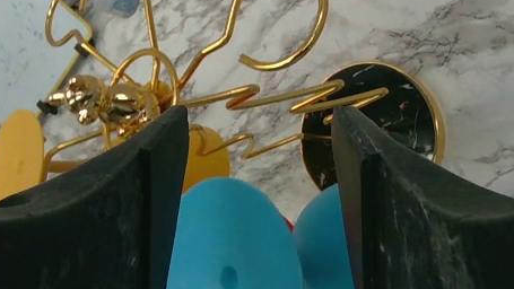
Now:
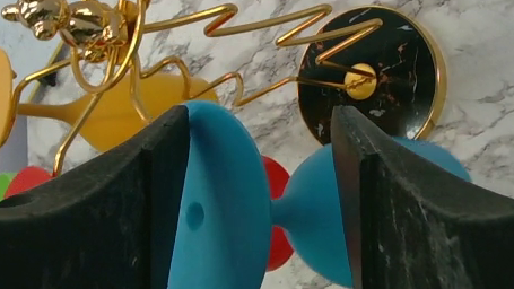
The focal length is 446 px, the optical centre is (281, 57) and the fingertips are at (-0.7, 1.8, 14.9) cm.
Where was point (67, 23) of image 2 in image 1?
[107, 107]
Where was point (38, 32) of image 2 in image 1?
[82, 117]
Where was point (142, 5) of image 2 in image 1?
[177, 91]
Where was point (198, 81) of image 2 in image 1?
[213, 140]
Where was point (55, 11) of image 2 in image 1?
[96, 97]
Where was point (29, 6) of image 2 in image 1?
[75, 94]
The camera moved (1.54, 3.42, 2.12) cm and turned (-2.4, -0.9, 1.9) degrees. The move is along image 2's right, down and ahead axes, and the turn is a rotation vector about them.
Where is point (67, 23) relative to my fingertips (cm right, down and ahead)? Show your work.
Same point in image 1: (107, 107)
Lens distortion: small
With the camera's turn undone = (107, 107) rotated by (2.4, 0.9, -1.9) degrees = (117, 93)
Shift in y = 93 − 23 = 70 px
Pixels from centre = 93 − 57 = 36 px
Depth = (focal length × move down − pixels from centre × move ahead) / shift = (446 × 3.42 − 36 × 2.12) / 70 = (1525.32 − 76.32) / 70 = 1449 / 70 = 20.7 cm
Right of the camera = (x − centre x) × depth / focal length = (67 − 281) × 20.7 / 446 = -9.9 cm
Down from the camera = (y − centre y) × depth / focal length = (23 − 57) × 20.7 / 446 = -1.6 cm
From the fingertips = (right, down, depth) − fingertips = (-9.9, -1.6, 20.7) − (-0.7, 1.8, 14.9) = (-9.2, -3.4, 5.8) cm
Between the fingers? no
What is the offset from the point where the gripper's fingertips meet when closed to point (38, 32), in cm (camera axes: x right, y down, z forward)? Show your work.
Same point in image 1: (82, 117)
Lens distortion: small
With the camera's turn undone = (82, 117) rotated by (2.4, 0.9, -1.9) degrees = (93, 104)
Shift in y = 104 − 32 = 72 px
Pixels from centre = 104 − 57 = 47 px
Depth = (focal length × move down − pixels from centre × move ahead) / shift = (446 × 3.42 − 47 × 2.12) / 72 = (1525.32 − 99.64) / 72 = 1425.68 / 72 = 19.8 cm
Right of the camera = (x − centre x) × depth / focal length = (38 − 281) × 19.8 / 446 = -10.8 cm
Down from the camera = (y − centre y) × depth / focal length = (32 − 57) × 19.8 / 446 = -1.1 cm
From the fingertips = (right, down, depth) − fingertips = (-10.8, -1.1, 19.8) − (-0.7, 1.8, 14.9) = (-10.1, -2.9, 4.9) cm
Between the fingers? no
